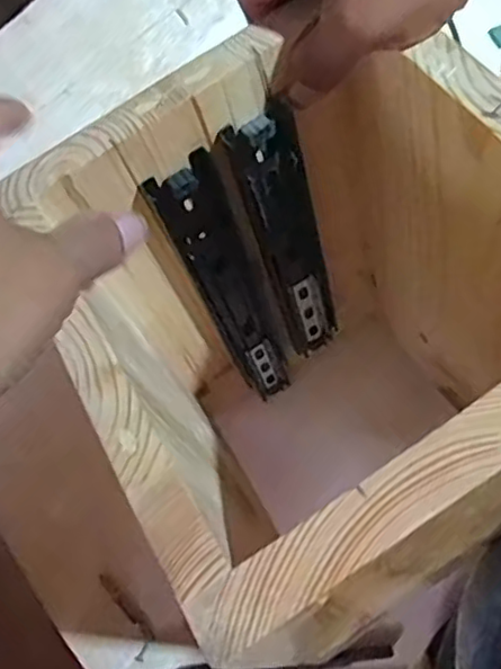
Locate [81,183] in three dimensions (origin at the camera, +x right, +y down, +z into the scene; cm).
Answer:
(-7.1, -6.3, 28.6)

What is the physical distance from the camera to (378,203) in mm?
400

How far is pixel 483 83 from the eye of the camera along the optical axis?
0.839 feet

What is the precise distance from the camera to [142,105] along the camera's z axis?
0.29 metres

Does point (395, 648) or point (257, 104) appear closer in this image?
point (257, 104)

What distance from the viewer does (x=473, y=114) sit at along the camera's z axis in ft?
0.83

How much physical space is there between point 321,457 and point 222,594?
0.37m

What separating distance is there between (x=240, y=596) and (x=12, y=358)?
0.299 ft

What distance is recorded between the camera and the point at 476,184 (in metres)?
0.28

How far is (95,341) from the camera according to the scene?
24.5 cm

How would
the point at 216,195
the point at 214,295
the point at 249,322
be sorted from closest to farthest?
the point at 216,195, the point at 214,295, the point at 249,322

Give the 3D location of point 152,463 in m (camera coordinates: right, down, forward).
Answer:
(-0.031, 0.040, 0.222)

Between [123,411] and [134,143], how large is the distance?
4.66 inches

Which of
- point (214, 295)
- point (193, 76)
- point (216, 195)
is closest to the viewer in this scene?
point (193, 76)

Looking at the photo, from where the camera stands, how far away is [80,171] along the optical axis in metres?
0.28

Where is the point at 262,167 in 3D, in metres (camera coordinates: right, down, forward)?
(0.006, -0.082, 0.340)

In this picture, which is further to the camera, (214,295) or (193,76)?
(214,295)

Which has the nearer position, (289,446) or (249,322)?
(249,322)

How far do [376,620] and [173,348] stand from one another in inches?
10.94

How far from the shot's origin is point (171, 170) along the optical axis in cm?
31.1

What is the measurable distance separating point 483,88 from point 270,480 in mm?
375

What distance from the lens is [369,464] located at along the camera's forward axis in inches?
22.28

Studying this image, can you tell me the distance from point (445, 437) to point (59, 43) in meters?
0.51
